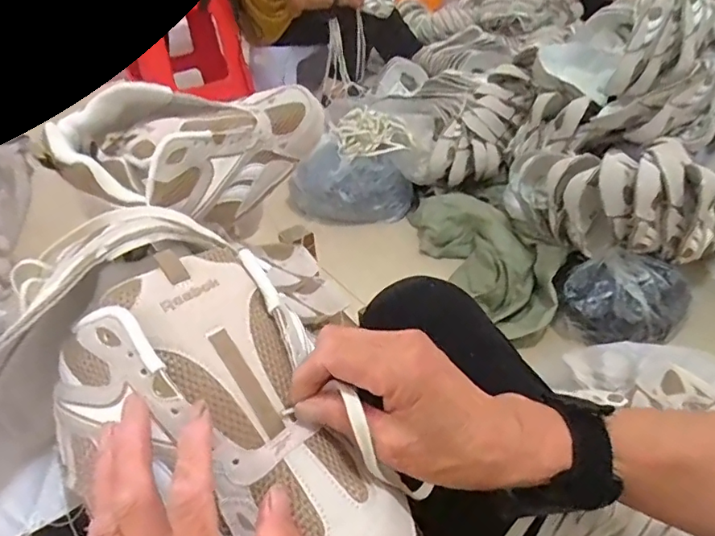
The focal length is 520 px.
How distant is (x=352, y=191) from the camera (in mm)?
1319

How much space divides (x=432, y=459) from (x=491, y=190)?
3.901 ft

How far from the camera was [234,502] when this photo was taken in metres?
0.27

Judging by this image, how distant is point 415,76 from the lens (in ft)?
6.66

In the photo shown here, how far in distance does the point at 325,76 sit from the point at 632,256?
1.38 meters

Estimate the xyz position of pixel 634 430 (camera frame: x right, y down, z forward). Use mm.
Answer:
(154, 91, 289)

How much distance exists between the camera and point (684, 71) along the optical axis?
1105 millimetres

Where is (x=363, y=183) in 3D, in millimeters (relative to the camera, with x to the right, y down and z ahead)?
(15, -215, 1329)

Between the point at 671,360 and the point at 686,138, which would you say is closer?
the point at 671,360

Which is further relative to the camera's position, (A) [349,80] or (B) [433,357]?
(A) [349,80]

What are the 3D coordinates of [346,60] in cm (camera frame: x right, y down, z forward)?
(-4.3, -81.2, 203.2)

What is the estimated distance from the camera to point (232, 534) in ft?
0.88

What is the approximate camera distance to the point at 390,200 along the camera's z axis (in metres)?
1.39

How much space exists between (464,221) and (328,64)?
1.06 m

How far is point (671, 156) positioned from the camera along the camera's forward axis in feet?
3.09

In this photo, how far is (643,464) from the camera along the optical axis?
0.28 metres

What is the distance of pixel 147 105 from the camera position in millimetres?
444

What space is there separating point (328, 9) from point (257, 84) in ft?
1.28

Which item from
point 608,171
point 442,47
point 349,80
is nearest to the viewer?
point 608,171

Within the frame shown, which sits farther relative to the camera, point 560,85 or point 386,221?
point 386,221

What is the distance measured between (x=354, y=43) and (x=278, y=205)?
945 mm

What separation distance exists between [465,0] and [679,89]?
1.43 metres

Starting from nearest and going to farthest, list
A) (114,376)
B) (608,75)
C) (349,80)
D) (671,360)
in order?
(114,376) < (671,360) < (608,75) < (349,80)
